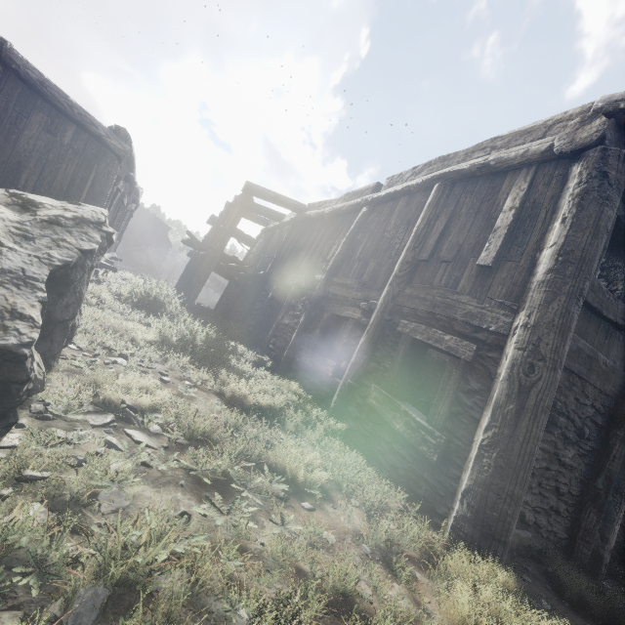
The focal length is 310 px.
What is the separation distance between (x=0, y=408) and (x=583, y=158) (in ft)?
18.5

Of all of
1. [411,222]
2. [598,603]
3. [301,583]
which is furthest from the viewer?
[411,222]

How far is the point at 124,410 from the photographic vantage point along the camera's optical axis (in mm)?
2605

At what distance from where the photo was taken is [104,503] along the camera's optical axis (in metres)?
1.68

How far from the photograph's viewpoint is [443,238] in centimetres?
518

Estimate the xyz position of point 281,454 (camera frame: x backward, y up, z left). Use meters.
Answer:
(-2.90, -1.32, 0.29)

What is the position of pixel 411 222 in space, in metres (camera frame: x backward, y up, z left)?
(-6.11, 1.77, -1.94)

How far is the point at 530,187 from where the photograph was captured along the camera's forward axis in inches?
167

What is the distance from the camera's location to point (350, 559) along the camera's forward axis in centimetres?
210

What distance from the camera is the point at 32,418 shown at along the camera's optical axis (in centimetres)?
197

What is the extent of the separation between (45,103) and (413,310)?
310 inches

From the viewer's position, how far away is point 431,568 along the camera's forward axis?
253 centimetres

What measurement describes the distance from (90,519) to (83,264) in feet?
5.19

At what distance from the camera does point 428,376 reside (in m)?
15.5

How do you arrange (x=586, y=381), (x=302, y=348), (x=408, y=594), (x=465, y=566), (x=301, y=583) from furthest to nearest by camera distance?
(x=302, y=348) > (x=586, y=381) > (x=465, y=566) > (x=408, y=594) > (x=301, y=583)

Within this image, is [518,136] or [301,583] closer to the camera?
[301,583]

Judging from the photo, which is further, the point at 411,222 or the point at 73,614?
the point at 411,222

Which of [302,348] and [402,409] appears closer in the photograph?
[402,409]

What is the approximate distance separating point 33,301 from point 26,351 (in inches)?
13.7

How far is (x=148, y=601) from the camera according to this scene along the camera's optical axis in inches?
52.2

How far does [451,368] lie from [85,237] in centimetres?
399

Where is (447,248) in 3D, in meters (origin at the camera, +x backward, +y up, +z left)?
(-4.91, 1.01, -2.13)

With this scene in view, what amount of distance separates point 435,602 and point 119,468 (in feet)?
7.55
